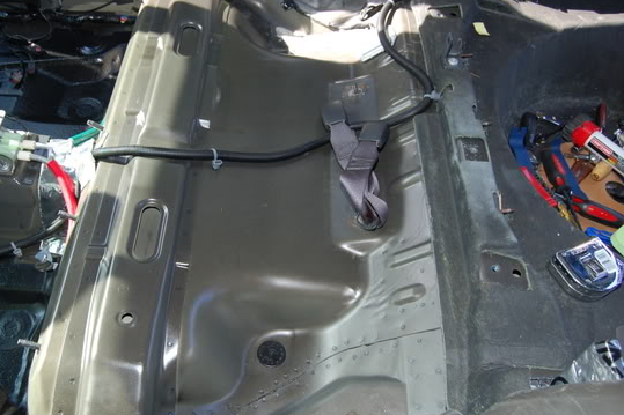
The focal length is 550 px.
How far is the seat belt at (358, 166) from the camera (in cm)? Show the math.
Endpoints: (339, 102), (374, 230)
Real span ≈ 27.6 cm
Span in pixels = √((374 − 339)² + (230 − 102)²) = 133 px
Depth = focal length × real span ÷ span in pixels = 550 × 27.6 ÷ 133 = 114.1 cm
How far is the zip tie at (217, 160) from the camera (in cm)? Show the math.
Endpoints: (213, 148), (216, 170)
Real span ≈ 4.8 cm
Span in pixels = √((216 − 213)² + (170 − 148)²) = 22 px
Depth = focal length × real span ÷ span in pixels = 550 × 4.8 ÷ 22 = 120.0 cm
